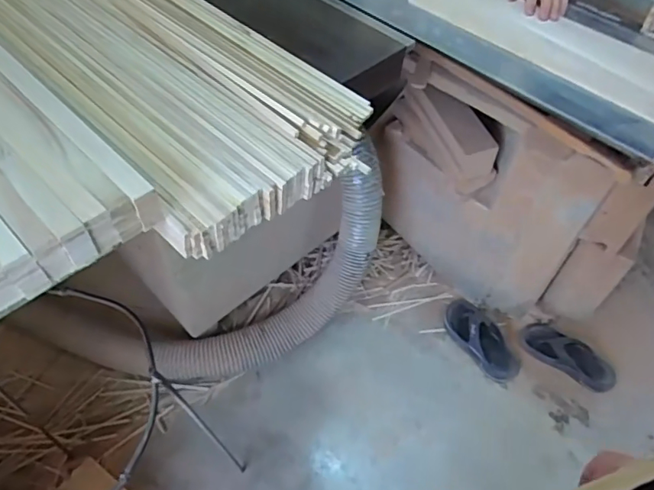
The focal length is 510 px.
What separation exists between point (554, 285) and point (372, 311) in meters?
0.563

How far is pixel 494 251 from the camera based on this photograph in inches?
58.42

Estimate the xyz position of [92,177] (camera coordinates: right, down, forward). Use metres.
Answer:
(-0.281, -0.081, 0.610)

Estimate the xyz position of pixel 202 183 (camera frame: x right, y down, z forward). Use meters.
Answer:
(-0.170, -0.084, 0.690)

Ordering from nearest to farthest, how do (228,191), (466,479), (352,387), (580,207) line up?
(228,191)
(580,207)
(466,479)
(352,387)

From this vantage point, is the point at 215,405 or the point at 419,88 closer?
the point at 419,88

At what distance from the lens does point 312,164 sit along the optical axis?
72.0cm

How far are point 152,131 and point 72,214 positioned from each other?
224 millimetres

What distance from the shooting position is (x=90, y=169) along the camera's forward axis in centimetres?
61.8

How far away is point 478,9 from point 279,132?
2.124ft

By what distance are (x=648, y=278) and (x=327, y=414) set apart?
1228 mm

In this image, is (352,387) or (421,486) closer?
(421,486)

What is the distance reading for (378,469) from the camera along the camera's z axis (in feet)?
4.529

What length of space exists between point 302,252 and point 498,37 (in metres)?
0.975

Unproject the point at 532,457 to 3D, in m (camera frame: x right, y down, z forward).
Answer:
(0.575, 0.596, 1.423)

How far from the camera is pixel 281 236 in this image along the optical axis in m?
1.738

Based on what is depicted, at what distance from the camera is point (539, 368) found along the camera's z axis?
154.0 cm

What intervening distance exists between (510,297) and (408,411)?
479mm

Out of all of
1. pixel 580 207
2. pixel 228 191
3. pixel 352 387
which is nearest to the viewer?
pixel 228 191

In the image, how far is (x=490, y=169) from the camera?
4.305ft

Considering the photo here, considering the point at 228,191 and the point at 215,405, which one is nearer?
the point at 228,191

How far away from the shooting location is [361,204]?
1.382 meters

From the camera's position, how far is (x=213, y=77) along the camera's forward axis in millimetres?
836
